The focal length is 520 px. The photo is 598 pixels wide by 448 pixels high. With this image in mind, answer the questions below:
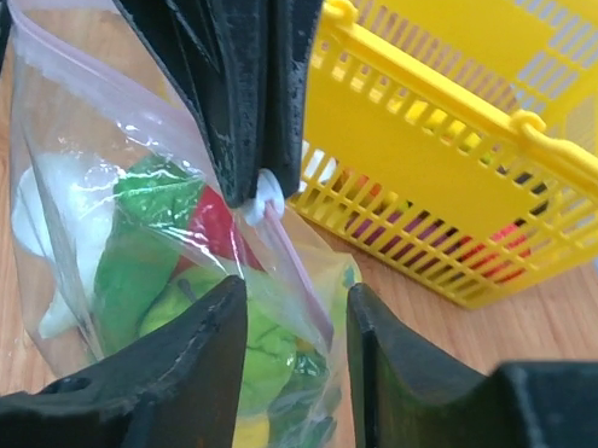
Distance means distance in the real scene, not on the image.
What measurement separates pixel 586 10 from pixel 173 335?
0.603m

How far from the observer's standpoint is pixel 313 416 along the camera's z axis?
25.6 cm

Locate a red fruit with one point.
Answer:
(214, 231)

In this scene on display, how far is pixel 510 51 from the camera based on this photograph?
0.598 meters

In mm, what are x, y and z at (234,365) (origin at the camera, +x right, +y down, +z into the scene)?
(-16, 35, 128)

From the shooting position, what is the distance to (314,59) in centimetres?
37.5

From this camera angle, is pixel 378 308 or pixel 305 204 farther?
pixel 305 204

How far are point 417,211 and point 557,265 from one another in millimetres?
127

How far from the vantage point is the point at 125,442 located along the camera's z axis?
5.8cm

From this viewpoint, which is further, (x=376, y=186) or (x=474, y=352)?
(x=474, y=352)

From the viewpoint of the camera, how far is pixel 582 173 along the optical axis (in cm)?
34.4

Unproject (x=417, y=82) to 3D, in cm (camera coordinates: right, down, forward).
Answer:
(7.9, -9.4, 34.3)

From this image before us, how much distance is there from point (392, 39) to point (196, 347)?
61.4 centimetres

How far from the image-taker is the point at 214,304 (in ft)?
0.399

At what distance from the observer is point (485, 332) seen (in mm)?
544

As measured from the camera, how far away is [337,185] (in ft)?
1.605

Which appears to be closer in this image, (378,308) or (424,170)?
(378,308)

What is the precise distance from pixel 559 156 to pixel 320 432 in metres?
0.235
